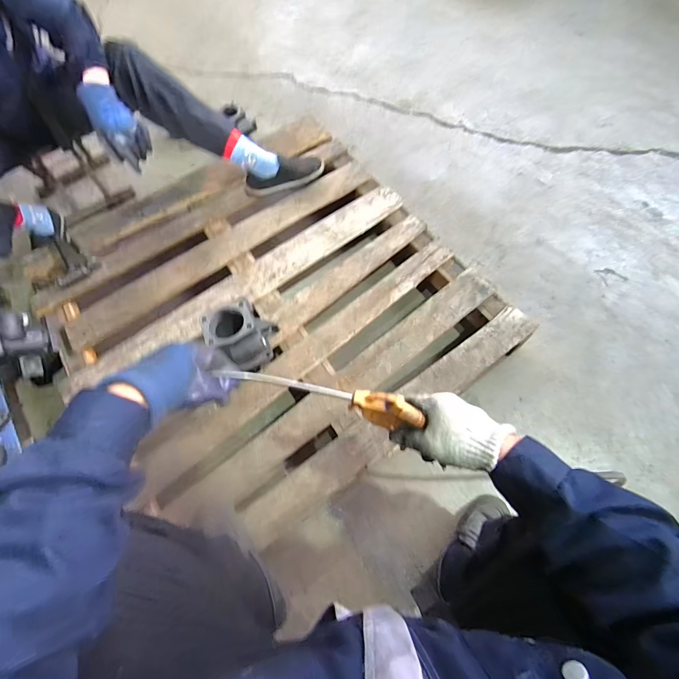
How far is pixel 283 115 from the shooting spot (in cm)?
145.7

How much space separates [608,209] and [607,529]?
4.025ft

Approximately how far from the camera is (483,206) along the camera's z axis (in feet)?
3.872

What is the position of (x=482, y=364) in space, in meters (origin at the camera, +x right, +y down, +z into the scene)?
(0.318, 0.056, 0.781)

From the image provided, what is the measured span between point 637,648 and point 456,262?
2.666 ft

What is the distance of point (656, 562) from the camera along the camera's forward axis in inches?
10.78

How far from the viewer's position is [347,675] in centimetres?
23.0

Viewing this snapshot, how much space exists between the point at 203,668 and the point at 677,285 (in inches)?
51.06

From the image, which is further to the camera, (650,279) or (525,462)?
(650,279)

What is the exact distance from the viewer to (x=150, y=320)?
35.76 inches

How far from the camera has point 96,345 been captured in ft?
2.856

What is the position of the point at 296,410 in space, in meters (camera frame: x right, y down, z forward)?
(-0.092, 0.154, 0.761)

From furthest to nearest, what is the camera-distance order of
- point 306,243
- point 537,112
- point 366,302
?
point 537,112, point 306,243, point 366,302

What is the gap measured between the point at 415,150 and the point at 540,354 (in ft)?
2.898

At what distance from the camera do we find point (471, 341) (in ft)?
2.637

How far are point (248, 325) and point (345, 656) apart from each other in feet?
1.830

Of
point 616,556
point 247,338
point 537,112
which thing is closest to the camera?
point 616,556

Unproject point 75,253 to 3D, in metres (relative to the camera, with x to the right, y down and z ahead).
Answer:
(-0.724, -0.236, 0.974)

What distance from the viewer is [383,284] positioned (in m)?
0.898

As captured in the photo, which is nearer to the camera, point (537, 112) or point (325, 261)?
point (325, 261)

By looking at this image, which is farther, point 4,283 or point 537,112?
point 537,112

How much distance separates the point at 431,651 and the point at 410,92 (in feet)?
5.954

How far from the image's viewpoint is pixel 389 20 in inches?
67.79
